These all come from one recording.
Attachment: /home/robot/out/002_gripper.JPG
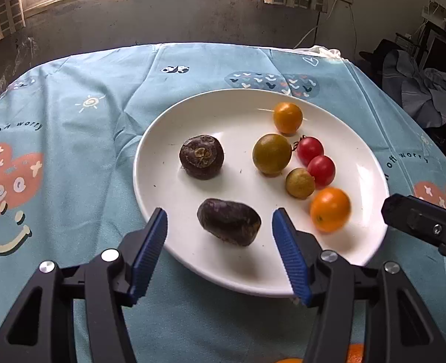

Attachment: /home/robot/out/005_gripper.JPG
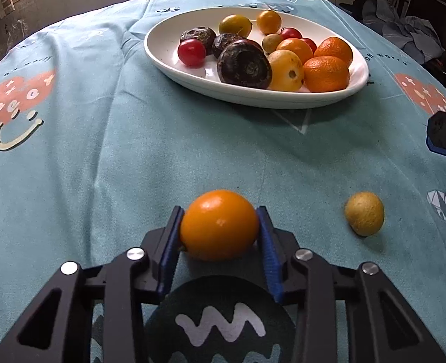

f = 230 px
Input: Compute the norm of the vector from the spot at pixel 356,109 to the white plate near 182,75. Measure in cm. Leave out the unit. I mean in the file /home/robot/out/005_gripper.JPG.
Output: 17
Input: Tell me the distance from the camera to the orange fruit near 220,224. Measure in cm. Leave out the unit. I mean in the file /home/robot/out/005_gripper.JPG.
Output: 10
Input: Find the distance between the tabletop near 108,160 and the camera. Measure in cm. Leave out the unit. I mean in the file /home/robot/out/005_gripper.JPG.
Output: 15
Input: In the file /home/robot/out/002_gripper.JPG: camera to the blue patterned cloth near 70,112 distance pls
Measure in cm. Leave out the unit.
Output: 25
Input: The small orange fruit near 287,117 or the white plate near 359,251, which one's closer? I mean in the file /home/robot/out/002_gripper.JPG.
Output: white plate
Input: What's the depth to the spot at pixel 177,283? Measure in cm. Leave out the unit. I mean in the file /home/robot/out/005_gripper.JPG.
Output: 11
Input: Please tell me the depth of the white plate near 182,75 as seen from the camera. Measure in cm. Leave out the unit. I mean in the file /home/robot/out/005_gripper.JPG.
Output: 15
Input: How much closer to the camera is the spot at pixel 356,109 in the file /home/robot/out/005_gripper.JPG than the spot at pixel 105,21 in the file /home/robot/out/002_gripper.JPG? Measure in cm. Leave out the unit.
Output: 49
